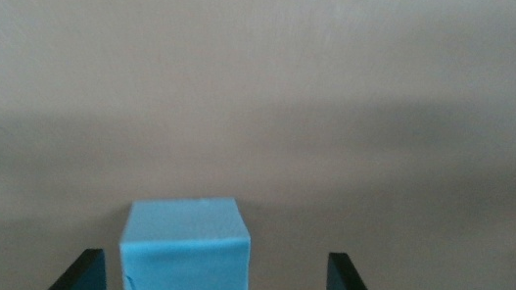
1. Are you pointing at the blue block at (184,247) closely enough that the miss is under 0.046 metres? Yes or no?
Yes
